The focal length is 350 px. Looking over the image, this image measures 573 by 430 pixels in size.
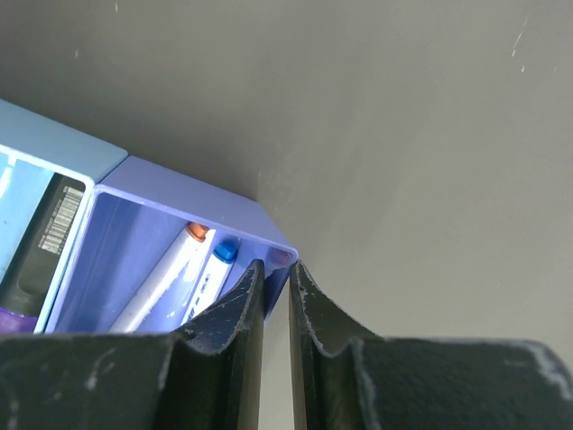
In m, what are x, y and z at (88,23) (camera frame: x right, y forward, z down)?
(-0.089, 0.158, -0.086)

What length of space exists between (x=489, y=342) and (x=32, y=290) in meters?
0.184

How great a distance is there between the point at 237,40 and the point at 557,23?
7.43 inches

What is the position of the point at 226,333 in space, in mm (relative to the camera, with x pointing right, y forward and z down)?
(-12, 74, 25)

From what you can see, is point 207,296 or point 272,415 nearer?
point 207,296

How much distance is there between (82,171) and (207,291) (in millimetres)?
96

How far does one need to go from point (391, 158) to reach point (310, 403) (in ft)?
0.582

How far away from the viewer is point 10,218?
0.163 meters

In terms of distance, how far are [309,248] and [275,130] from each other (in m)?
0.073

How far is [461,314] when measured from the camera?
0.260 meters

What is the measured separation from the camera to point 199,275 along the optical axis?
0.190 meters

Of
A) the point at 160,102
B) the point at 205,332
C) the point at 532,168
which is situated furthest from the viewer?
the point at 532,168

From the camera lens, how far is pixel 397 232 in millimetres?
226

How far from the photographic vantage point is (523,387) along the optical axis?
1.22 inches

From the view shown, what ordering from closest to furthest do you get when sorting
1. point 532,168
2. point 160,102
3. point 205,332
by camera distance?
point 205,332 → point 160,102 → point 532,168

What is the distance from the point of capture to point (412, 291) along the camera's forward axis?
24.3 centimetres

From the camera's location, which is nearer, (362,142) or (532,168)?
(362,142)

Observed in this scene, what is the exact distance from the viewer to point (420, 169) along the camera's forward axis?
0.711 ft

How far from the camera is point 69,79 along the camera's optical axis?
162 mm

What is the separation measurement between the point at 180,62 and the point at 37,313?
13.4cm

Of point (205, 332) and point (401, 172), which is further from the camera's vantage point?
point (401, 172)

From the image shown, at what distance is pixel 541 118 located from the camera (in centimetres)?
22.5

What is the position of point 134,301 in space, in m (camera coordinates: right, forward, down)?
(-0.079, 0.183, 0.045)
